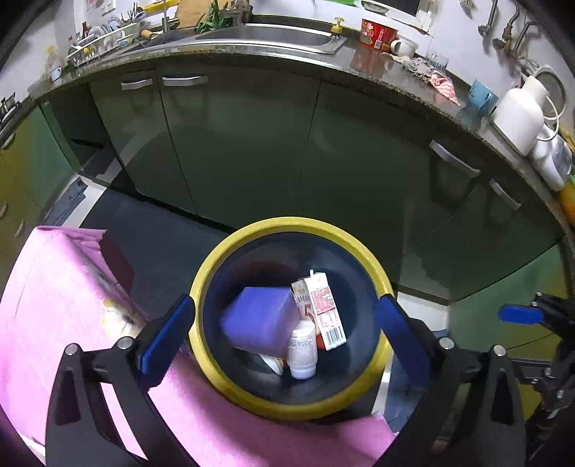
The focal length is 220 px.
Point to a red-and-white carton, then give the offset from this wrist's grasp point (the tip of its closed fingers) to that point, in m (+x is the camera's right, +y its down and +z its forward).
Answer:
(325,313), offset (0.058, 0.076, 0.170)

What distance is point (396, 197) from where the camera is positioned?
1.598 feet

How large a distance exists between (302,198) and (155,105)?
1.670 feet

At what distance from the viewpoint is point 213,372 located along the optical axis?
0.173 metres

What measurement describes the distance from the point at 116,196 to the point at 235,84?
1.129m

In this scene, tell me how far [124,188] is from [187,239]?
0.529m

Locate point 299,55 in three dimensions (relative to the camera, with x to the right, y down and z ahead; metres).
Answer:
(0.027, -0.330, 0.305)

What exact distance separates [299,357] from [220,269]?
0.167 m

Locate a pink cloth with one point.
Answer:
[54,309]

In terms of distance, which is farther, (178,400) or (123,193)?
(123,193)

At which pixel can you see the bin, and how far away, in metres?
[229,252], 0.247 metres

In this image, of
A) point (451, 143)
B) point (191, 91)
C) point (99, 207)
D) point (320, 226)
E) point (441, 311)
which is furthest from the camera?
point (99, 207)

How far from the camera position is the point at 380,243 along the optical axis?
666 mm

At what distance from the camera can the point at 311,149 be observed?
463 millimetres

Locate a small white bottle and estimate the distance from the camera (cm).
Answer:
(303, 353), 27.7 cm

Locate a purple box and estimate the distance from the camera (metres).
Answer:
[261, 321], 0.237 metres

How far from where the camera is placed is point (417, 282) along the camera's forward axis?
793 millimetres

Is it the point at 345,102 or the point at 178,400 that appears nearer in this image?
the point at 178,400

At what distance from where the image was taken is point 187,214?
39.91 inches

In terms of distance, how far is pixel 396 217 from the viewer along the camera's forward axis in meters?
0.543

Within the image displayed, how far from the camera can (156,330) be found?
0.240ft

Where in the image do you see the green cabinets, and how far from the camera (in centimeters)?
(234, 144), 52.1 centimeters

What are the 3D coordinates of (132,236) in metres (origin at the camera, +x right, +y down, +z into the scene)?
(-0.777, 0.007, 0.928)
